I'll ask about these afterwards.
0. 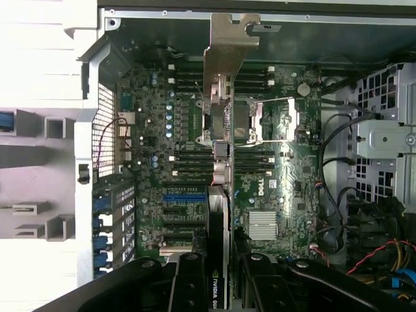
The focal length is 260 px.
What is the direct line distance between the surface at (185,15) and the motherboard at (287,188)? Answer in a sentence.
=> The vector from the surface at (185,15) to the motherboard at (287,188) has a length of 0.283 metres.
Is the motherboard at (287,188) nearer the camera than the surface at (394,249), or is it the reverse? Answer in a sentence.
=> Of the motherboard at (287,188) and the surface at (394,249), the shallower in depth is the surface at (394,249).
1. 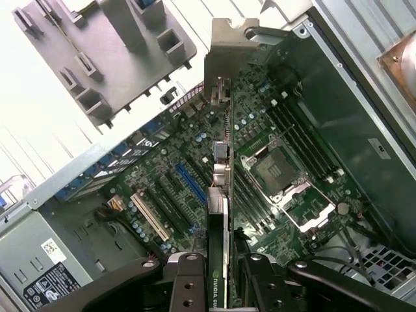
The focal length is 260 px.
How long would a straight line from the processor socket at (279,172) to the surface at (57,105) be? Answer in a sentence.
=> A straight line from the processor socket at (279,172) to the surface at (57,105) would be 0.373 metres long.
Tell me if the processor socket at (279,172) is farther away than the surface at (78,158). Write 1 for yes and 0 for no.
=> 1
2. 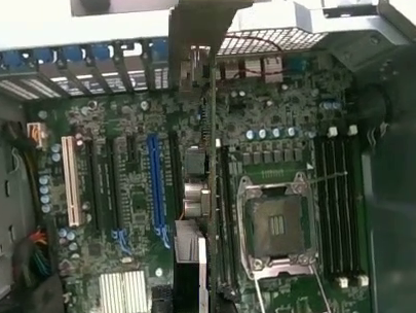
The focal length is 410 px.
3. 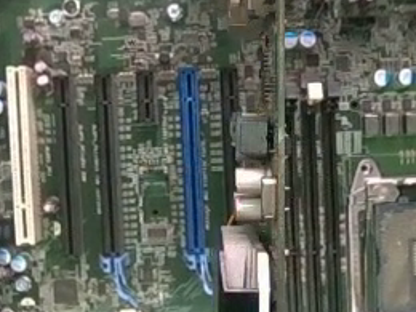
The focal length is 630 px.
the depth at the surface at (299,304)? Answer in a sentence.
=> From the lens, the surface at (299,304) is about 0.318 metres away.
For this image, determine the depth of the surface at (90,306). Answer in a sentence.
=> From the viewpoint of this photo, the surface at (90,306) is 0.318 metres away.
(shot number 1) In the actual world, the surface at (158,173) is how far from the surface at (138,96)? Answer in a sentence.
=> distance from the surface at (158,173) to the surface at (138,96) is roughly 0.129 metres
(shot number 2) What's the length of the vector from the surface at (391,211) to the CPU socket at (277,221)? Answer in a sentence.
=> The distance separating the surface at (391,211) and the CPU socket at (277,221) is roughly 0.102 metres.
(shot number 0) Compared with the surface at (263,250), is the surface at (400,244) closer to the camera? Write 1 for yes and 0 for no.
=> 1
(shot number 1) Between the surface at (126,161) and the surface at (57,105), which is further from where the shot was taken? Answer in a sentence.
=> Seen from the camera, of the surface at (57,105) and the surface at (126,161) the further one is the surface at (57,105).
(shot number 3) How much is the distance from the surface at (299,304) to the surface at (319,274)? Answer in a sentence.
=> From the surface at (299,304) to the surface at (319,274) it is 0.018 metres.
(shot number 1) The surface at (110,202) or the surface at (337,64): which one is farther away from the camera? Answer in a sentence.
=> Between the surface at (110,202) and the surface at (337,64), the object deeper in the scene is the surface at (110,202).
